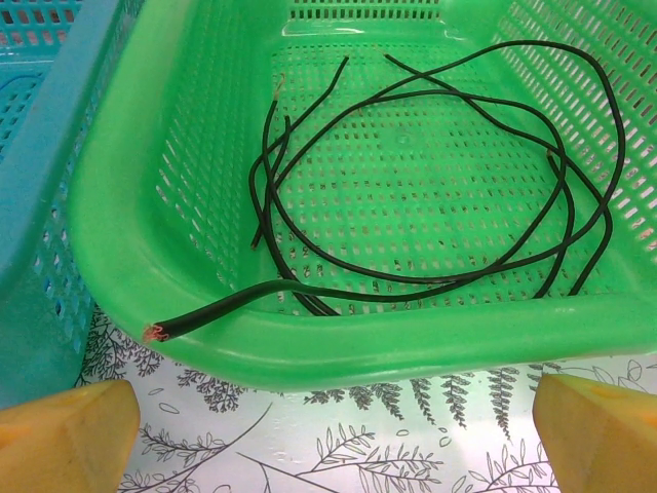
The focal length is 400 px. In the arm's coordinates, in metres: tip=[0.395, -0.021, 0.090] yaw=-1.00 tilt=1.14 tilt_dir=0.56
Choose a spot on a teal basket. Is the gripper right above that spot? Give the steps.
Teal basket: at (53, 79)
Going straight down, the gripper lands at: (336, 398)
Offset right in the image ~ -0.080 m
Offset up in the image ~ 0.077 m
Image right, in the arm's axes = (cos(yaw), sin(yaw)) = (cos(-1.00), sin(-1.00)) = (0.540, -0.841)
Image up, in the arm's axes = (-sin(yaw), cos(yaw)) = (0.841, 0.540)
Move = offset right * image right + offset up * image up = -0.080 * (0.540, -0.841) + 0.077 * (0.841, 0.540) = (0.022, 0.109) m
Goal = tip + move = (0.395, -0.021) + (0.022, 0.109) = (0.417, 0.088) m
Distance to move = sqrt(0.022**2 + 0.109**2) = 0.111 m
Lined up (within 0.02 m)? 0.111 >= 0.02, so no
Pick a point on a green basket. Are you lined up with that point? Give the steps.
Green basket: at (414, 189)
Going straight down, the gripper lands at: (336, 398)
Offset right in the image ~ 0.053 m
Offset up in the image ~ 0.149 m
Image right, in the arm's axes = (cos(yaw), sin(yaw)) = (cos(-1.00), sin(-1.00)) = (0.540, -0.841)
Image up, in the arm's axes = (-sin(yaw), cos(yaw)) = (0.841, 0.540)
Move = offset right * image right + offset up * image up = 0.053 * (0.540, -0.841) + 0.149 * (0.841, 0.540) = (0.154, 0.036) m
Goal = tip + move = (0.395, -0.021) + (0.154, 0.036) = (0.549, 0.015) m
Distance to move = sqrt(0.154**2 + 0.036**2) = 0.158 m
Lined up (within 0.02 m)? 0.158 >= 0.02, so no
